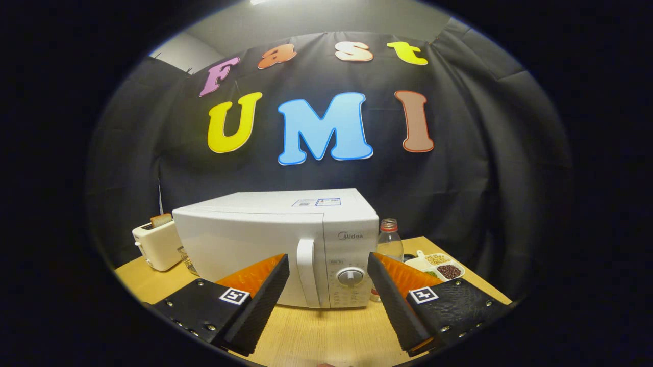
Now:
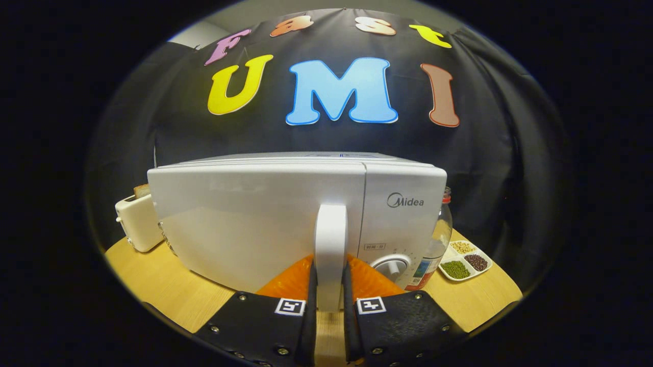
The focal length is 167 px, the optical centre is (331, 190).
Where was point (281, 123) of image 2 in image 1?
[275, 163]
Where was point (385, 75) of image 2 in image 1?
[361, 110]
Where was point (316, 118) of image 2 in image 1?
[303, 158]
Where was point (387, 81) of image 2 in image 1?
[363, 116]
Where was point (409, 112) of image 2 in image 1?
[385, 142]
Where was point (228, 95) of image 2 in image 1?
[226, 133]
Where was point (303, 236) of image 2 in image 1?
[293, 257]
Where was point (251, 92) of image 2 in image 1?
[246, 132]
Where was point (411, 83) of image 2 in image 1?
[386, 114]
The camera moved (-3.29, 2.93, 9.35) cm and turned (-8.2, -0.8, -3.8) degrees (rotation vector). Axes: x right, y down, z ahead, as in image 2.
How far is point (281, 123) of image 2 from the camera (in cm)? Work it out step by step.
In image 1: (275, 163)
Lens distortion: too large to triangulate
Estimated depth ≈ 48.5 cm
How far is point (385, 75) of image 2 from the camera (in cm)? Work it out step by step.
In image 1: (361, 110)
Lens distortion: too large to triangulate
Estimated depth ≈ 38.9 cm
